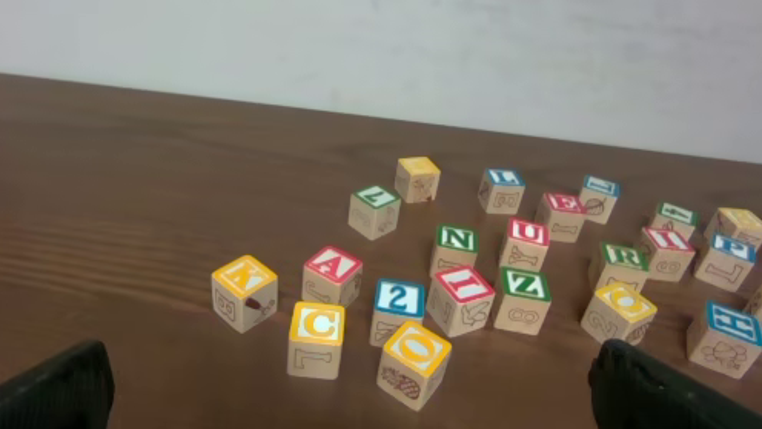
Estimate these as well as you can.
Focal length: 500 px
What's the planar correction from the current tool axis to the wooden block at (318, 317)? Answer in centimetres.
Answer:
It's 1.6 cm to the left and 11.7 cm down.
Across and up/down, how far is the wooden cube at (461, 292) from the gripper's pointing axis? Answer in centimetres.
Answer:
The in-plane displacement from the gripper axis to the wooden cube at (461, 292) amounts to 7.2 cm to the right and 12.2 cm down.
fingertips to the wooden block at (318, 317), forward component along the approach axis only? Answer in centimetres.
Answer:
About 15.4 cm along the axis.
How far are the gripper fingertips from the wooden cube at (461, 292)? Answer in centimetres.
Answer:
23.1 cm from the fingertips.
